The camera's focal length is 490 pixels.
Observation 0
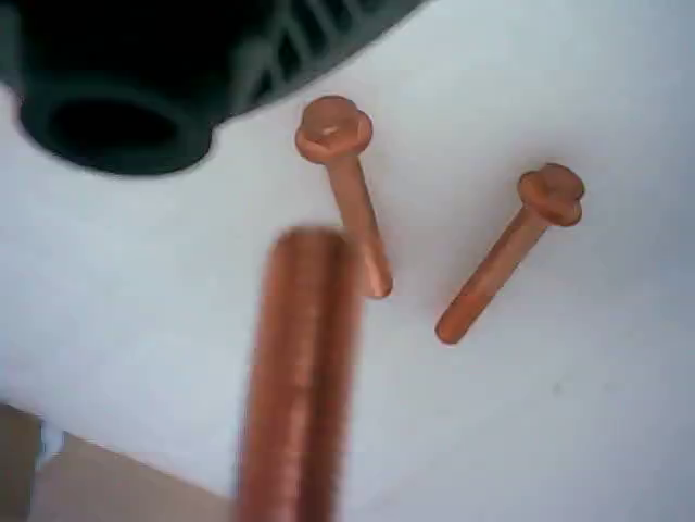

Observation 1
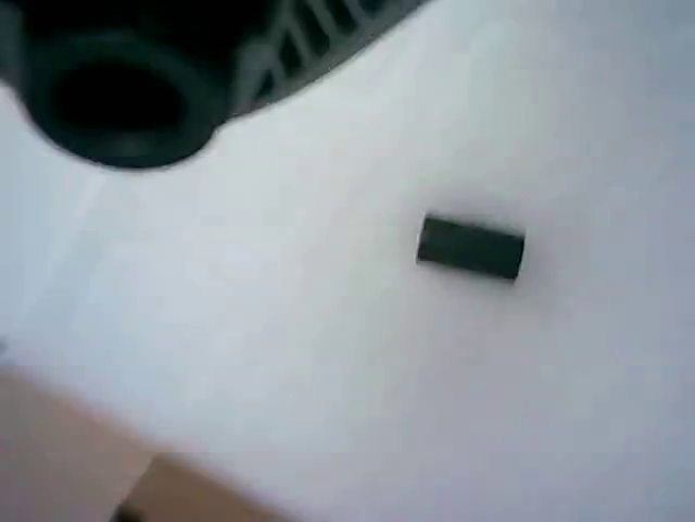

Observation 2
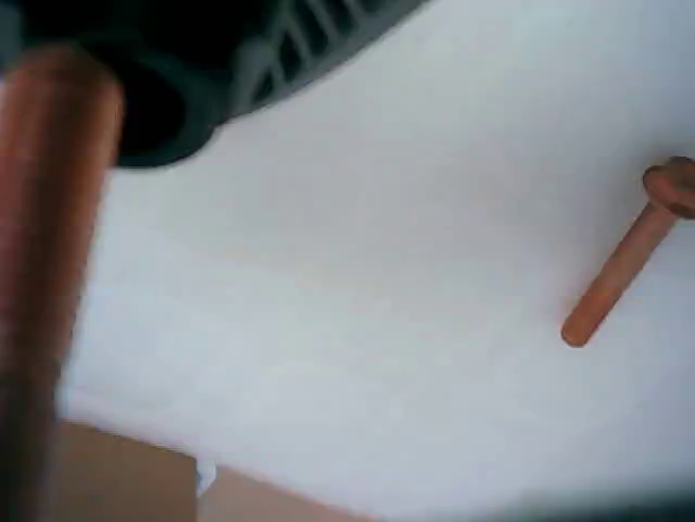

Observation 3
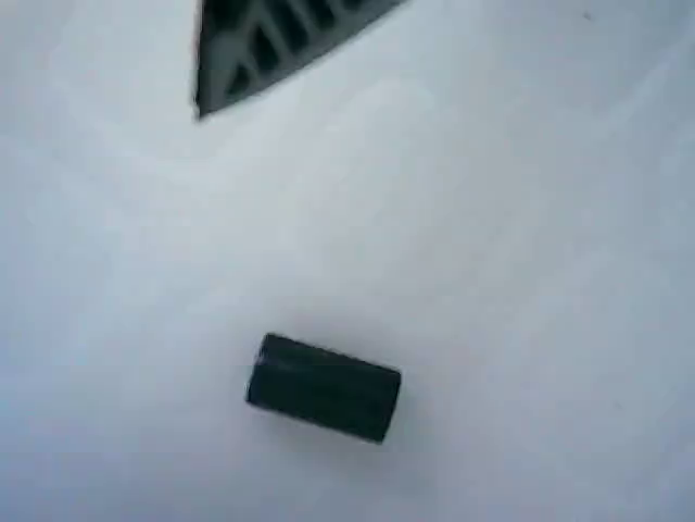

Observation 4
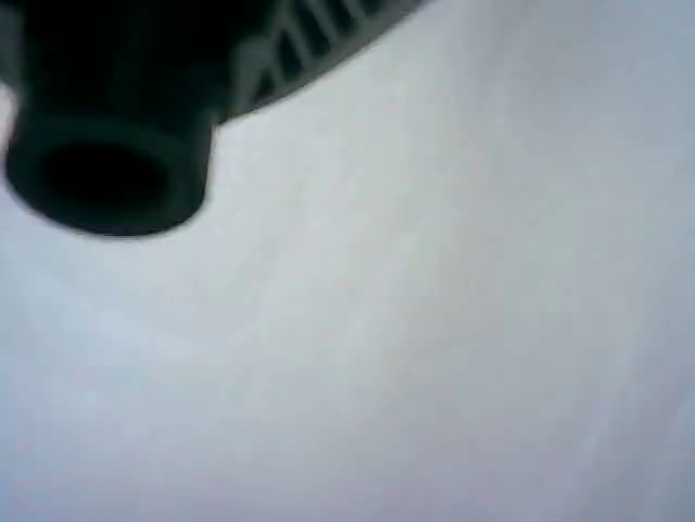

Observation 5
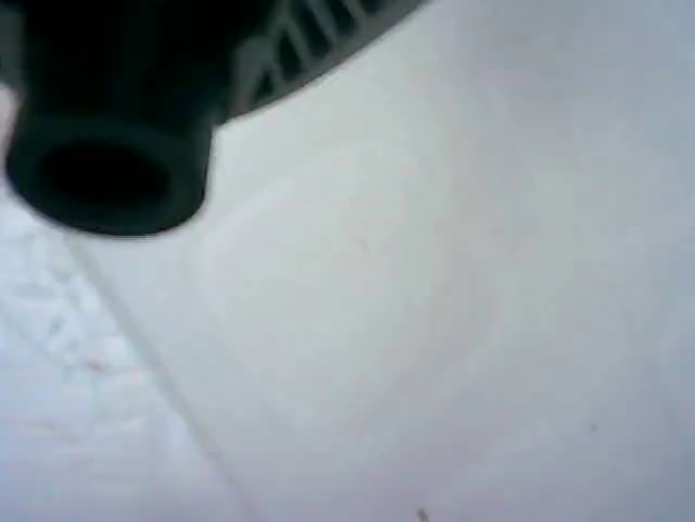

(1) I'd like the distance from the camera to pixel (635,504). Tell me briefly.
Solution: About 26.1 cm.
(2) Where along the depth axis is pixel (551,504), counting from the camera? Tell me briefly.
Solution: Maybe 26.0 cm.
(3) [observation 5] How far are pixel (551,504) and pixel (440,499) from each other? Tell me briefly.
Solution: ~5.9 cm
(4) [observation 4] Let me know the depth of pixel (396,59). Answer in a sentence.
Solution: It's 21.1 cm away.
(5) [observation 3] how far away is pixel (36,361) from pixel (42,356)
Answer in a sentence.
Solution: It's about 0.4 cm.
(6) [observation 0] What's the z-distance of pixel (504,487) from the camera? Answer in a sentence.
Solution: The depth is 18.3 cm.
